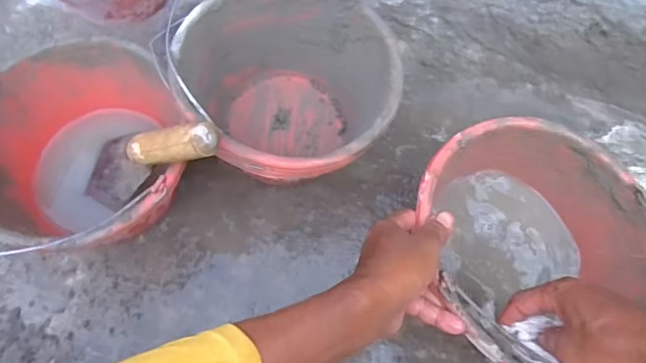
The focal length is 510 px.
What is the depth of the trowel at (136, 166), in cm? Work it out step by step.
Endpoints: (85, 194), (209, 122)
True size: about 15.7 cm
Size in pixels = sqrt((209 - 85)^2 + (194 - 122)^2) = 143 px
Depth = focal length * true size / size in pixels = 510 * 15.7 / 143 = 56.0 cm
